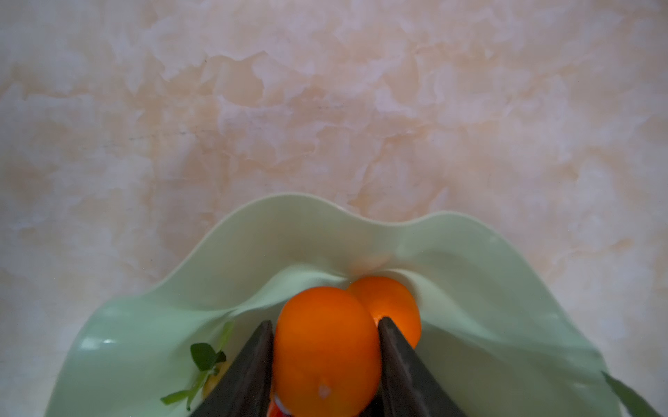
the orange offset from gripper (L/R):
Right 0.1 centimeters.
lens-to-orange distance:
7.4 centimeters.
